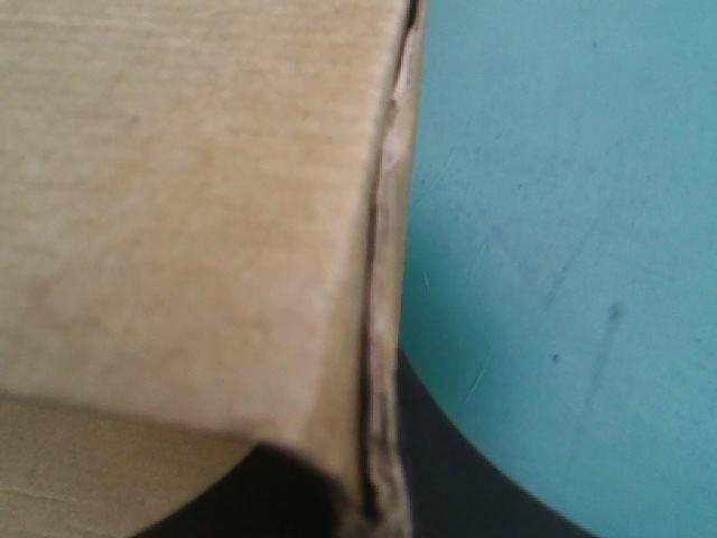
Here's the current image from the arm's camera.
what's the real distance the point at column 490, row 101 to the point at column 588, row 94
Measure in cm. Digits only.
5.0
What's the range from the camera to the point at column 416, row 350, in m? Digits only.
0.293
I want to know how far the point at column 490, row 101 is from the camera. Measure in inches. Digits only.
11.9
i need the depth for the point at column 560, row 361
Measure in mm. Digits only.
281
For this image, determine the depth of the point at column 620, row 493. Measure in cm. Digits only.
27.0
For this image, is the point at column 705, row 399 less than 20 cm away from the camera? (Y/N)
N
